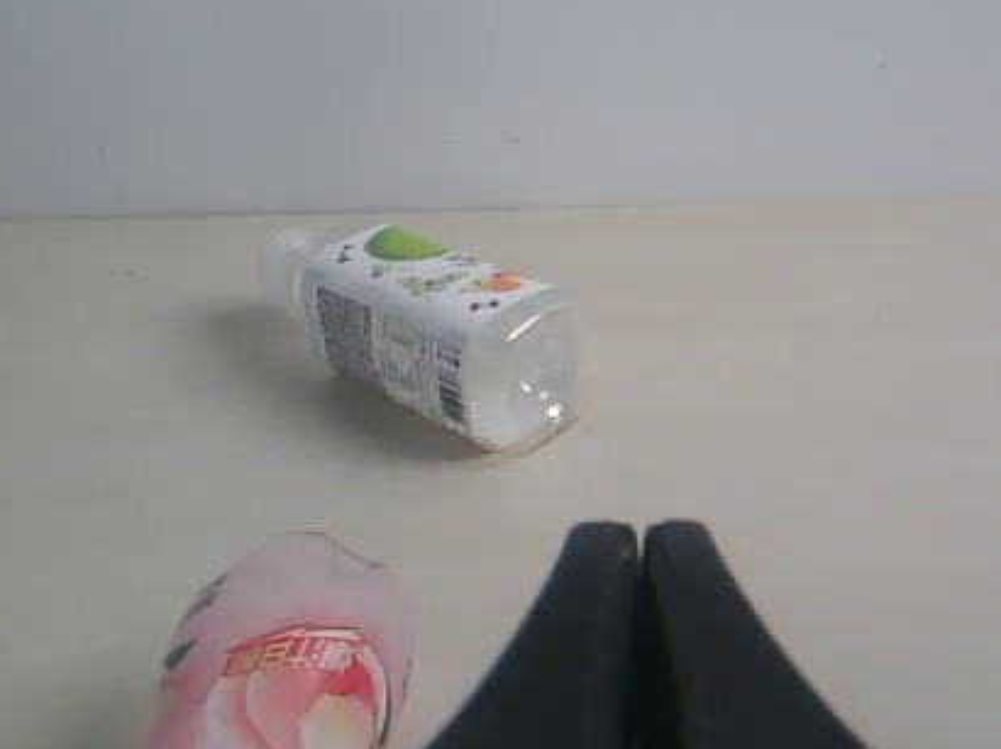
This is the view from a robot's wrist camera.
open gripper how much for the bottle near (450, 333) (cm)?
6.6
